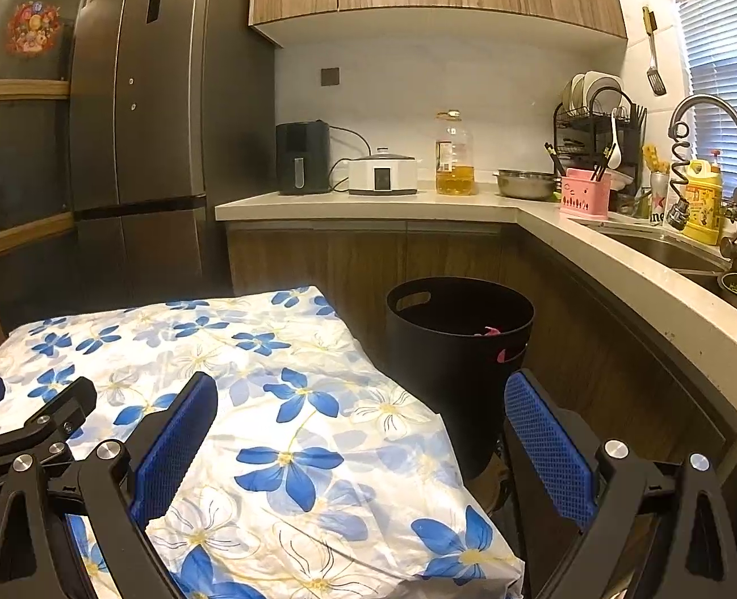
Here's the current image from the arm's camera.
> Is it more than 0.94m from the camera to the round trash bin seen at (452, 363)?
no
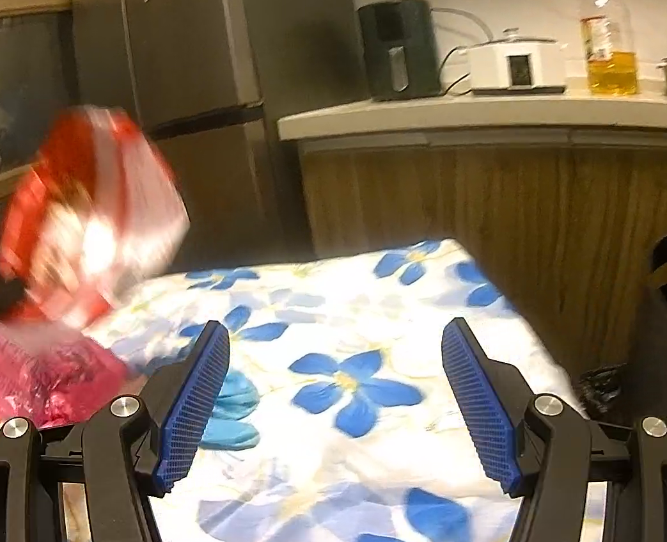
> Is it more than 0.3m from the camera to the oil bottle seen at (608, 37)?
yes
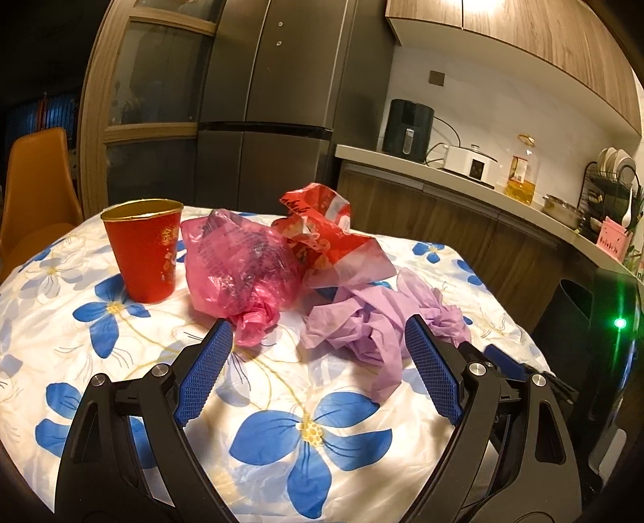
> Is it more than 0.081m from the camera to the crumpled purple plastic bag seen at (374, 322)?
yes
